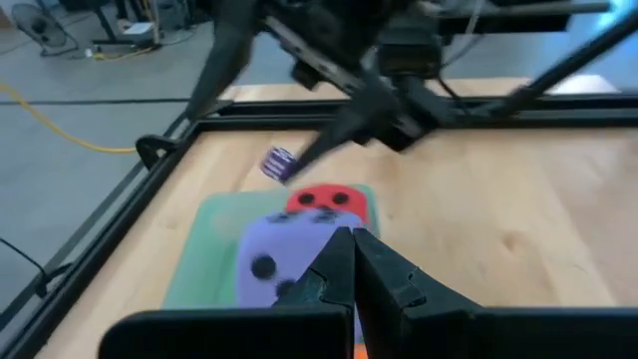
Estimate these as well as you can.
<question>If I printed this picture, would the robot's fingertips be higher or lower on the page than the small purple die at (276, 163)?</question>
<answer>Lower.</answer>
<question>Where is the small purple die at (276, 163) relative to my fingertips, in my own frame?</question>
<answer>Left 3.6 centimeters; up 0.3 centimeters; forward 8.2 centimeters.</answer>
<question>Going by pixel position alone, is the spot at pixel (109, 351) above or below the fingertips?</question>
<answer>Below.</answer>
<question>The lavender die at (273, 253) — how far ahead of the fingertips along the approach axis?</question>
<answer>Around 7.1 centimeters.</answer>
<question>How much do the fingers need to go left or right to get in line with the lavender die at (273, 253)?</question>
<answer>Left 3.9 centimeters.</answer>
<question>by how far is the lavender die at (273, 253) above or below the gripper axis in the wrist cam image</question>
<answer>Down 5.1 centimeters.</answer>
